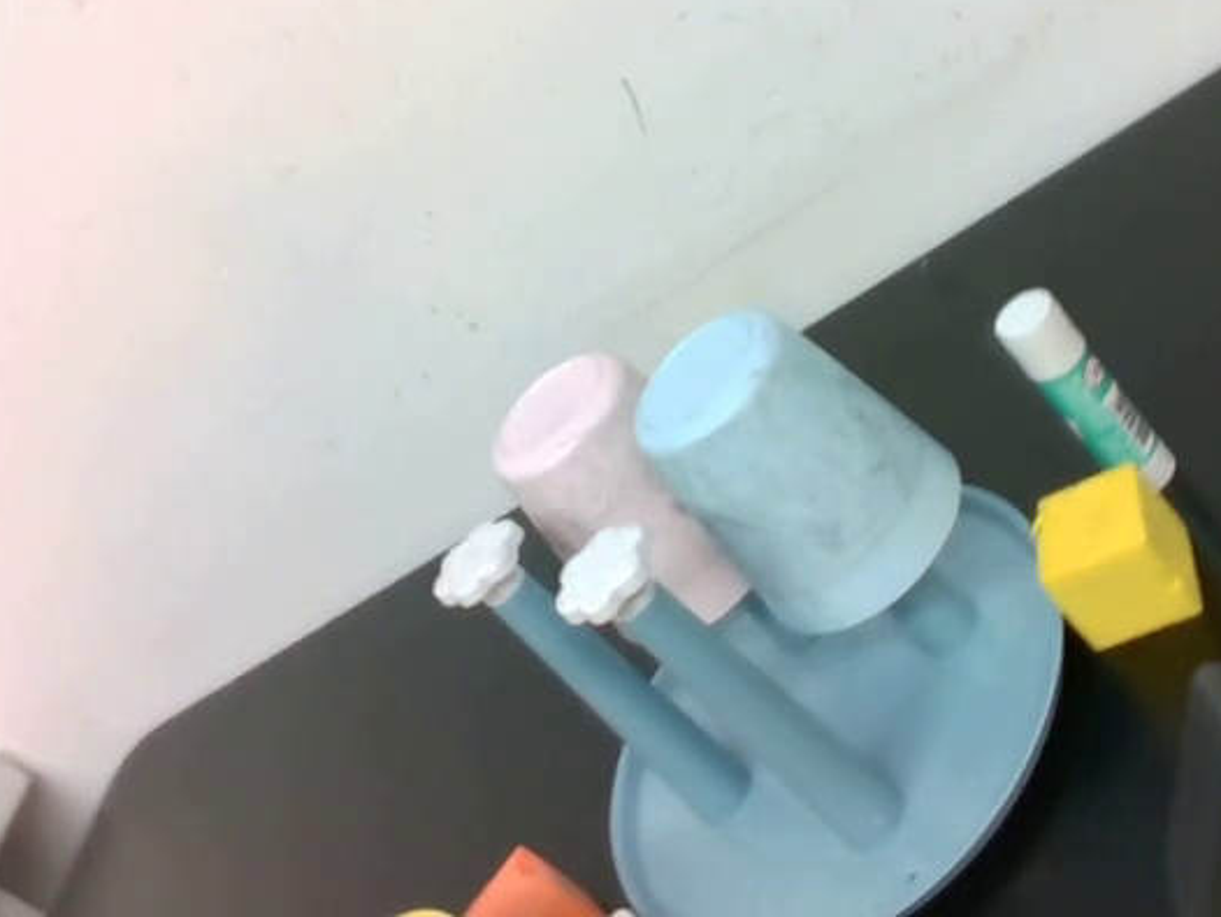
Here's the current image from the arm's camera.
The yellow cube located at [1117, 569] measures 4.1 cm across.
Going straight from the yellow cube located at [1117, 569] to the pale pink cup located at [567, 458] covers 14.7 cm.
